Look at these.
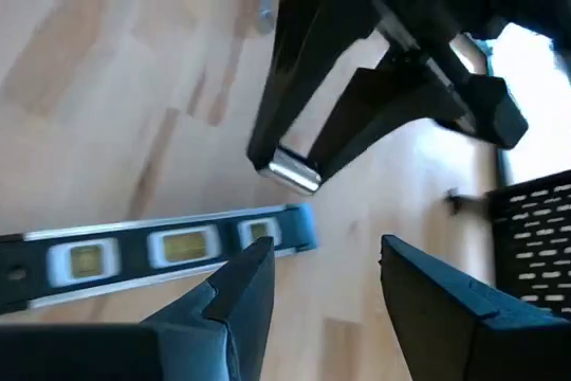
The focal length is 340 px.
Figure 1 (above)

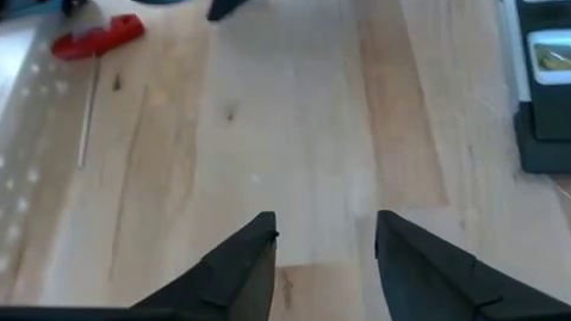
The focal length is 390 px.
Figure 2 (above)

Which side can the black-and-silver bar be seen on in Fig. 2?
Right
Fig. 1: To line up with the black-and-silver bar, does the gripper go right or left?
Left
